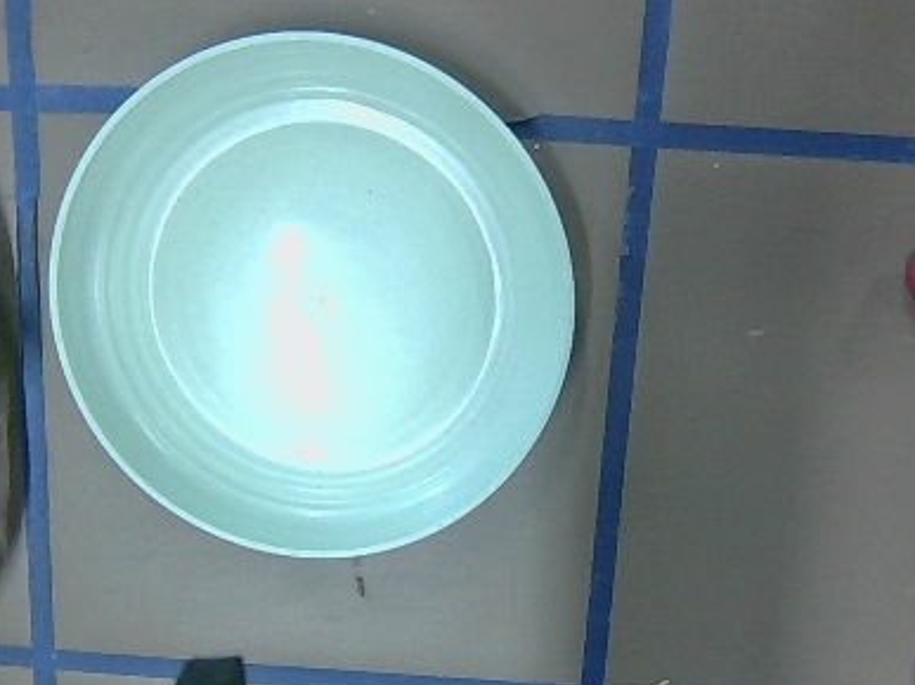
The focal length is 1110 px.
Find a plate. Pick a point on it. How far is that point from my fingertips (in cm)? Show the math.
Where the fingertips would meet: pixel (578, 678), depth ≈ 15.9 cm
Plate: pixel (315, 282), depth ≈ 43.0 cm
Ahead = object depth - fingertip depth = 43.0 - 15.9 = 27.1 cm
Right of the fingertips ≈ -8.3 cm
Down from the fingertips ≈ -8.8 cm
Total distance = sqrt(ahead^2 + right^2 + down^2) = sqrt(27.1^2 + (-8.3)^2 + (-8.8)^2) = 29.7 cm
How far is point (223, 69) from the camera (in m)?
0.396
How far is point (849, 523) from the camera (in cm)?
45.6
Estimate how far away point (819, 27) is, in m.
0.408
